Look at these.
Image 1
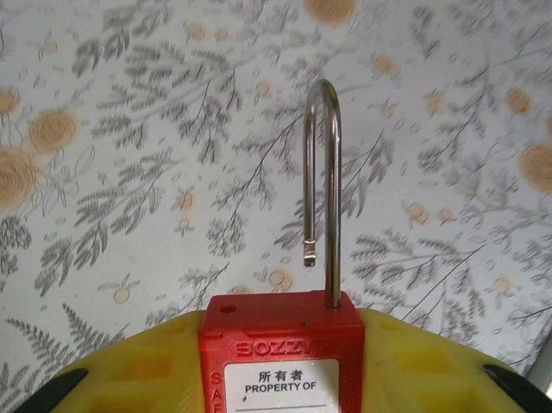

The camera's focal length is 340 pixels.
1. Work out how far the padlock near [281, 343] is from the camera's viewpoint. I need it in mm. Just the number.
75
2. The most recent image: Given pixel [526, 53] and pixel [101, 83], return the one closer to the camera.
pixel [101, 83]
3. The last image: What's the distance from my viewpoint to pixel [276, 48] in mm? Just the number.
246
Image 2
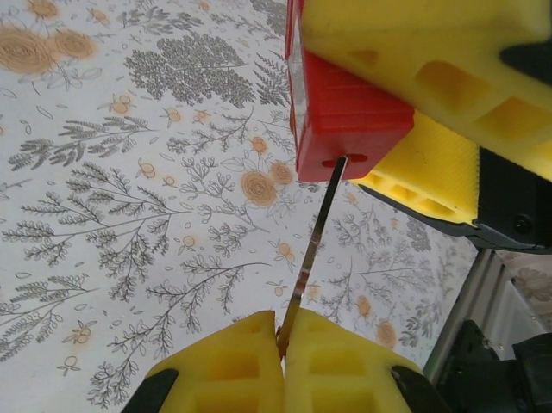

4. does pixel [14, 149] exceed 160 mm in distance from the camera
yes
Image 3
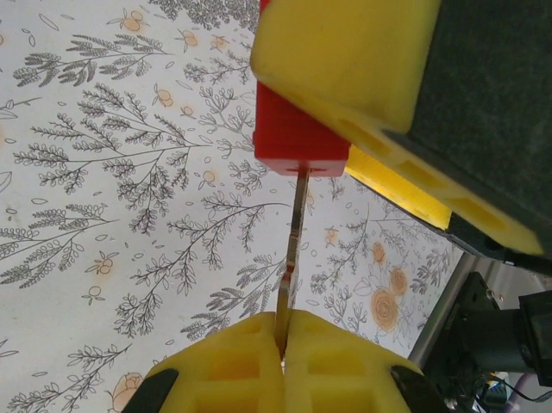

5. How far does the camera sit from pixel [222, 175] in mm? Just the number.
259
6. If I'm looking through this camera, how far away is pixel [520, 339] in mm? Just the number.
322
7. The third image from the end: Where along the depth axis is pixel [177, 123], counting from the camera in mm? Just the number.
221
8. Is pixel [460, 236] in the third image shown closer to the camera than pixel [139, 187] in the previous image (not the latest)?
yes
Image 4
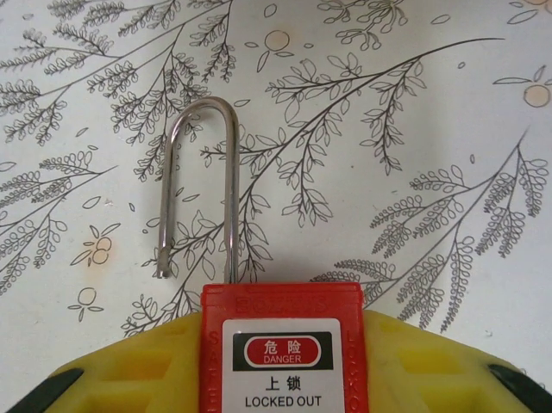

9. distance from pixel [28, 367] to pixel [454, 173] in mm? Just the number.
143
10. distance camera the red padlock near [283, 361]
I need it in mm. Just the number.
77
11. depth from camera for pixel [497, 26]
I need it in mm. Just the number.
116
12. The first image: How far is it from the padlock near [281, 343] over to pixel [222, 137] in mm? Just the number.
169
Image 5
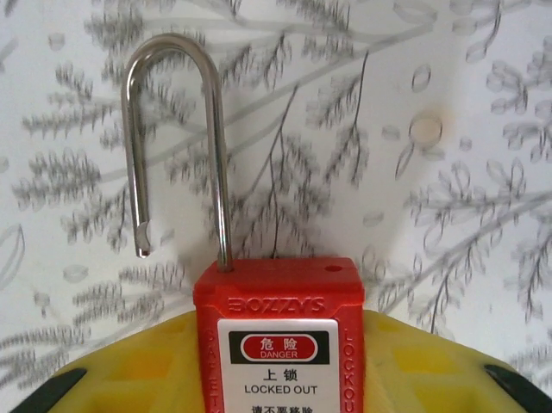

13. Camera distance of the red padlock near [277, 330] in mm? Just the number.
75
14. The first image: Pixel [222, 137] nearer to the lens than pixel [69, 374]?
no
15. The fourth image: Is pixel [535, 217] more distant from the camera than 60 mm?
yes
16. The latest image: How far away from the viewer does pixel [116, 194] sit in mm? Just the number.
94
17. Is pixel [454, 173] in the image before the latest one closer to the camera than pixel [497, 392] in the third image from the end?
yes
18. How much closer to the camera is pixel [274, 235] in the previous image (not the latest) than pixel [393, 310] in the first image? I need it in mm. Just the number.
93
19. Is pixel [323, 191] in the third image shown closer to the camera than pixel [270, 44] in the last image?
no
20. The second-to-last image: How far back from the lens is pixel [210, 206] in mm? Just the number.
109
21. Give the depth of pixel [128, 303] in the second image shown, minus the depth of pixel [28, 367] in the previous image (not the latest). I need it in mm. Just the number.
121
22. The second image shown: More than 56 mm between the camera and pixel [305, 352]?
yes
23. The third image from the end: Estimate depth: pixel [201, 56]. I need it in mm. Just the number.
283
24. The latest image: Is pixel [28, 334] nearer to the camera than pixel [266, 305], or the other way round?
pixel [266, 305]
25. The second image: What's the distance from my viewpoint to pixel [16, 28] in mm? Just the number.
260
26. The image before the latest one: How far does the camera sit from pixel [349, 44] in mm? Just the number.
119
